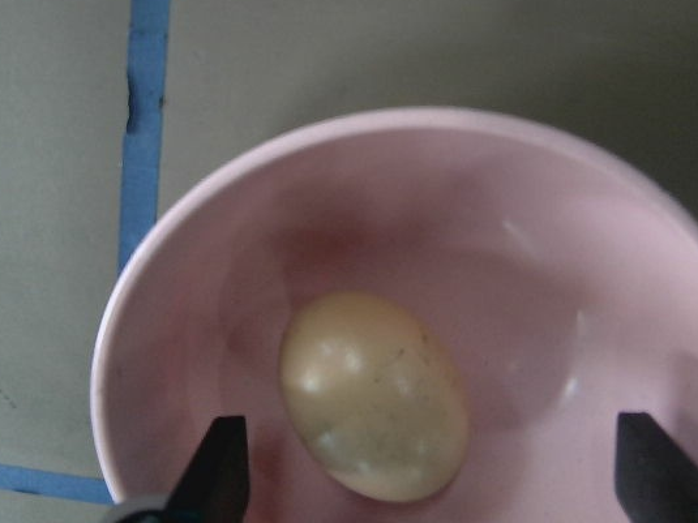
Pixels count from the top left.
Which side would I find the pink bowl at [581, 301] on relative to my fingers, left or right?
=> Horizontally, the pink bowl at [581, 301] is offset from the gripper to the right.
Along the gripper frame's vertical axis, how far is the pink bowl at [581, 301] from where the gripper points, in centimetres?
=> The up/down offset of the pink bowl at [581, 301] from the tool axis, in the tool frame, is 3.5 cm up.
